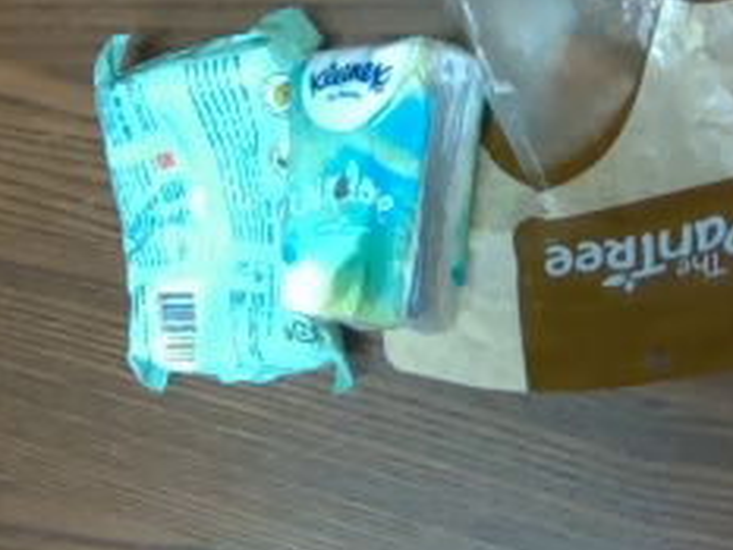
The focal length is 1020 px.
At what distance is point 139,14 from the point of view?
1.097 ft

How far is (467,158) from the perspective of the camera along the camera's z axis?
274mm

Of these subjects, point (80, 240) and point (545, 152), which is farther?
point (80, 240)

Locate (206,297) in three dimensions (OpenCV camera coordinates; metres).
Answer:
(-0.052, 0.007, 0.325)

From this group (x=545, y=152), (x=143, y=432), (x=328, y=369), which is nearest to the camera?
(x=545, y=152)

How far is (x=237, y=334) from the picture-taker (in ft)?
1.06

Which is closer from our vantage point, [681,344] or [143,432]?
[681,344]

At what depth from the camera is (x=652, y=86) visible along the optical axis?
27.6 cm

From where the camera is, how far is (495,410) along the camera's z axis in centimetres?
33.2

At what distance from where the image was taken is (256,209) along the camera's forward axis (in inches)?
12.22

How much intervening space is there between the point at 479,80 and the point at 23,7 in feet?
0.56

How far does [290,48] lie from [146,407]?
14.5 centimetres

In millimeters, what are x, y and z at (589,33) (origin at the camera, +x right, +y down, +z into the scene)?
(57, -64, 279)

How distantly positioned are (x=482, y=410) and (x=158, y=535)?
0.430ft

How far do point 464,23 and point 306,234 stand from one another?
0.07 meters

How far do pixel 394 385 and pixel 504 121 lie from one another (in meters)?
0.10

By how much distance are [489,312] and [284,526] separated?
0.12 metres

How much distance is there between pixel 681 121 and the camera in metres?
0.27

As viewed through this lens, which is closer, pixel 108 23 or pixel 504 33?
pixel 504 33

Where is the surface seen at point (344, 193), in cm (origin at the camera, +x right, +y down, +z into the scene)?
(-0.7, -2.2, 27.2)

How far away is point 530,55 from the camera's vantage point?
280mm

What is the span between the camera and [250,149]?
304 mm

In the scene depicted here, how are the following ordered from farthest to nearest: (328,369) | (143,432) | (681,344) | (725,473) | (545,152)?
(143,432), (328,369), (725,473), (681,344), (545,152)
